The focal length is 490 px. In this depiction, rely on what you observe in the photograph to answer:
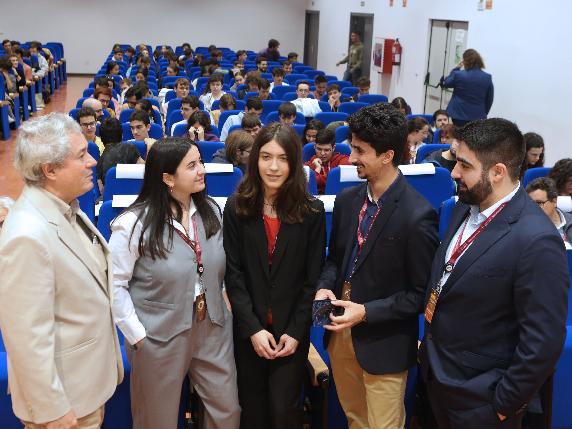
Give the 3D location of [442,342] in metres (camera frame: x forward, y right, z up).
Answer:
(1.59, 0.50, -0.41)

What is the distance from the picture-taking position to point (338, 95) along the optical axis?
777 centimetres

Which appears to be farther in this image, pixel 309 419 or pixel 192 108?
pixel 192 108

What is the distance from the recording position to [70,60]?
17680 mm

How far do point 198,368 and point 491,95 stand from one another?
6.37m

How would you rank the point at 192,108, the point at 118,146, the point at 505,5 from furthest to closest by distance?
the point at 505,5 → the point at 192,108 → the point at 118,146

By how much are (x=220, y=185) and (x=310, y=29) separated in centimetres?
1638

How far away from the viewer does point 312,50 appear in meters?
18.3

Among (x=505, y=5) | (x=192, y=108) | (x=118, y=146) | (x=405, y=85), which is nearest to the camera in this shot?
(x=118, y=146)

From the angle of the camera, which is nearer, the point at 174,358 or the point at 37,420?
the point at 37,420

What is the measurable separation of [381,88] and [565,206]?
9.19 m

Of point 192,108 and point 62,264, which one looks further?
point 192,108

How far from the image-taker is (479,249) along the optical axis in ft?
4.90

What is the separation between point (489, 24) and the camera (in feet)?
24.4

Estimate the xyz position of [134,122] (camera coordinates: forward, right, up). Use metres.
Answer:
(4.76, -1.48, 0.90)

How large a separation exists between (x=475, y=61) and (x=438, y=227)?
586 centimetres

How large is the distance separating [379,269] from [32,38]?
19.4 m

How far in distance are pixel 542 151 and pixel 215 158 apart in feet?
9.00

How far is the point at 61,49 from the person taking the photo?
55.5 feet

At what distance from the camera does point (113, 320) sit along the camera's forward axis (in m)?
1.54

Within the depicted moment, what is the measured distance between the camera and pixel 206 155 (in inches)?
173

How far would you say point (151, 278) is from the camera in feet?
5.48

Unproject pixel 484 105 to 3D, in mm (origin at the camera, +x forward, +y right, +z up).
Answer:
(6919, 2785, 1528)
